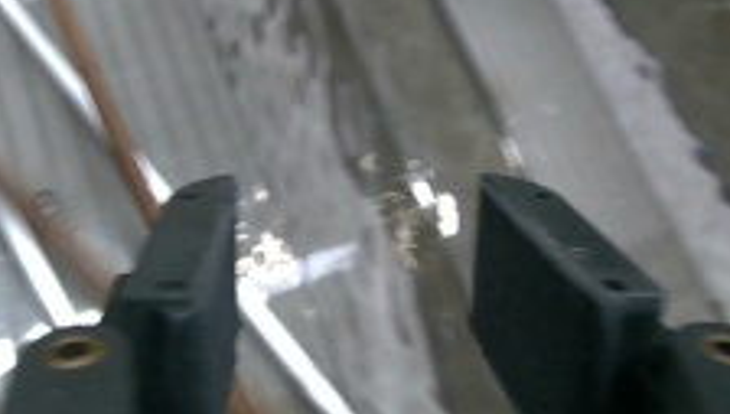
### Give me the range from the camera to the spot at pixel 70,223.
20.8 cm.

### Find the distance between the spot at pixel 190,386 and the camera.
7.4 cm.

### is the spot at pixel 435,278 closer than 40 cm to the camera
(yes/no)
Yes.

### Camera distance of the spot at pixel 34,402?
6.0 cm.

